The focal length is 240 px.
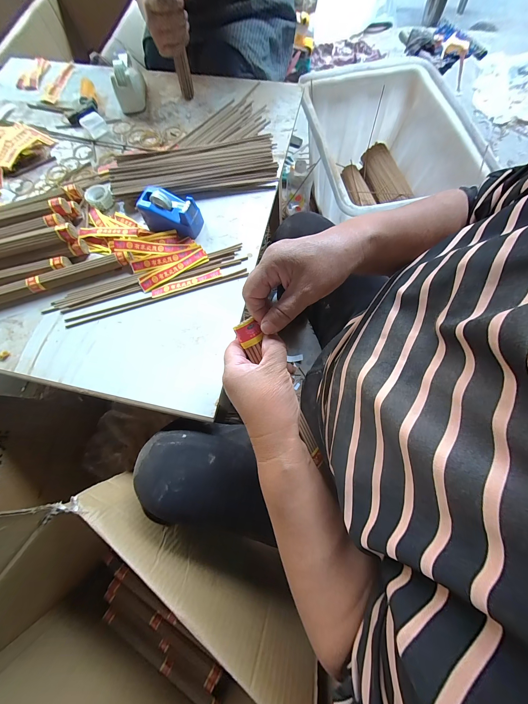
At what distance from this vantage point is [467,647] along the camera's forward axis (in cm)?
10.2

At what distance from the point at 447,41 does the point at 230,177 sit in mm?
1240

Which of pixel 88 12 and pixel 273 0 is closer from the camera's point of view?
pixel 273 0

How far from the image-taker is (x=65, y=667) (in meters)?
0.449

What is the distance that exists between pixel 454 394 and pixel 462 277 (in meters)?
0.081

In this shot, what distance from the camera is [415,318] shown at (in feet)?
0.629

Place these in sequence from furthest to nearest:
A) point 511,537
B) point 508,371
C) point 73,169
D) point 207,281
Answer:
point 73,169 → point 207,281 → point 508,371 → point 511,537

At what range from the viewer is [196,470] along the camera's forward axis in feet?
1.036

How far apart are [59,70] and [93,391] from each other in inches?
34.37

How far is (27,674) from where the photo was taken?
41.3cm

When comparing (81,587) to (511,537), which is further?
(81,587)

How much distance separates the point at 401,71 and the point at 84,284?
3.693 ft

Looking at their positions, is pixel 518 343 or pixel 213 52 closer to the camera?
pixel 518 343

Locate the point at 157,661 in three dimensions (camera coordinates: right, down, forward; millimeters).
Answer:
(-234, 682, 526)

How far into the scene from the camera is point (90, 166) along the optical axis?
0.526m

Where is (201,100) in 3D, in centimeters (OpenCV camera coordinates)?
(-14.9, -59.7, 58.4)

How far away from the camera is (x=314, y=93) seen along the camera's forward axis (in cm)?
78.6

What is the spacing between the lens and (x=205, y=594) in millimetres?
327

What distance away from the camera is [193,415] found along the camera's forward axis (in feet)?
1.173

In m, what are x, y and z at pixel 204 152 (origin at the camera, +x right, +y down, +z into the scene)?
(-0.120, -0.400, 0.493)

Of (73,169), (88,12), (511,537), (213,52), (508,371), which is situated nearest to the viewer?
(511,537)

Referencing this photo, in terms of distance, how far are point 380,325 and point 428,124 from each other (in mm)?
974

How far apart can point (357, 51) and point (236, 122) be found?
1.334m
